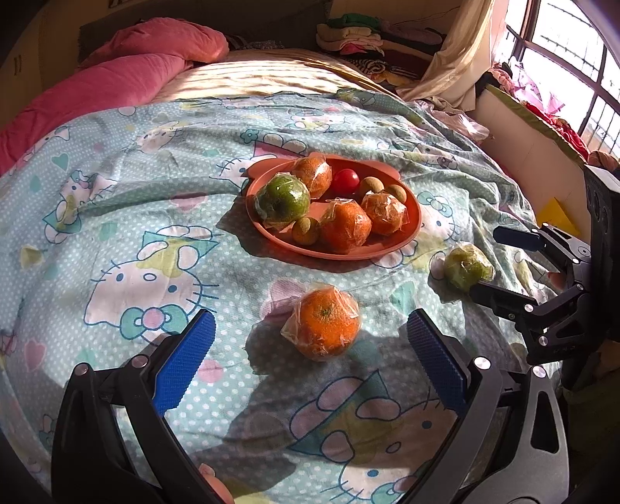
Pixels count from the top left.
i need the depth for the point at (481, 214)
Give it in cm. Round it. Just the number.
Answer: 26
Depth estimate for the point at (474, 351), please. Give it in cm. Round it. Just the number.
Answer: 14
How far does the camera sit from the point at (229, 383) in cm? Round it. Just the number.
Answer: 12
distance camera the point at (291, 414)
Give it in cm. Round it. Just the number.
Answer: 11
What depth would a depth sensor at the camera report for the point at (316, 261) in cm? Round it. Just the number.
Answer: 17
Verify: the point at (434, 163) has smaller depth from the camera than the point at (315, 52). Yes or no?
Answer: yes
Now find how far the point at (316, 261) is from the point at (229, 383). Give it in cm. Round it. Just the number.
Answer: 10
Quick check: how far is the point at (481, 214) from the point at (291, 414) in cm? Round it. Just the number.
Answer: 31
